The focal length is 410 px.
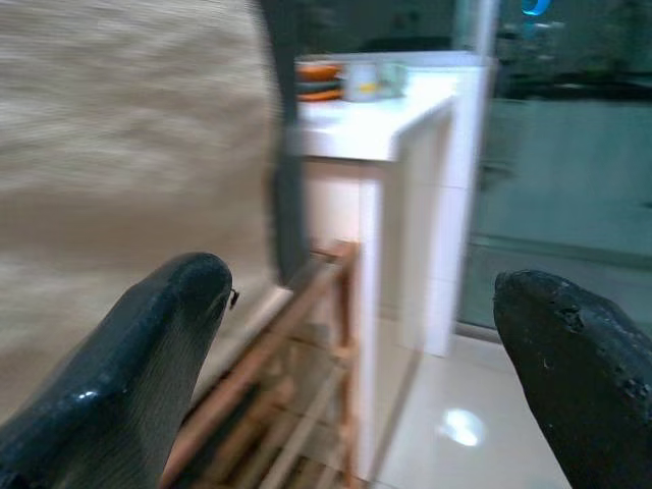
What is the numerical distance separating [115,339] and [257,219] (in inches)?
12.36

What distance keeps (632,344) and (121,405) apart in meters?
0.08

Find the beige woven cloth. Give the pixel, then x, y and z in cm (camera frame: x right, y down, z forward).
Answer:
(123, 153), at (-11.4, -4.9, 23.1)

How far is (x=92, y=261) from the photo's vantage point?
224mm

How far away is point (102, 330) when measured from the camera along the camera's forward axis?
6.5 centimetres

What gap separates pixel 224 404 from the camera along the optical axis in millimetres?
351

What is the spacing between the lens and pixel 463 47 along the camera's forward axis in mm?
1007

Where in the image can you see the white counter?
(376, 123)

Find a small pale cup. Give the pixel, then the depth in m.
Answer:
[363, 79], 0.869 m

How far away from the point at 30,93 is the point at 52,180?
0.04 m

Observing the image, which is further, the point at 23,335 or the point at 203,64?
the point at 203,64

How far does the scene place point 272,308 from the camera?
16.52 inches

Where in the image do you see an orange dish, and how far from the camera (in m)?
(318, 73), 0.847 m

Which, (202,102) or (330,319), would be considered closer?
(202,102)

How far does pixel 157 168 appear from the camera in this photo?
253 mm

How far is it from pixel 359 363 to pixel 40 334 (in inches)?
23.28

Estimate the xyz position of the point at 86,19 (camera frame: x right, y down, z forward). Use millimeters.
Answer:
(-119, -109, 203)

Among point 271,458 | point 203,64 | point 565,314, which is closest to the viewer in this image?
point 565,314

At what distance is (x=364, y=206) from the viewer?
611mm

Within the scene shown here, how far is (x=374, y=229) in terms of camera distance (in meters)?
0.63

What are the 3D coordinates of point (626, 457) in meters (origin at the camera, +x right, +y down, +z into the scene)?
(0.045, 0.033, 0.062)
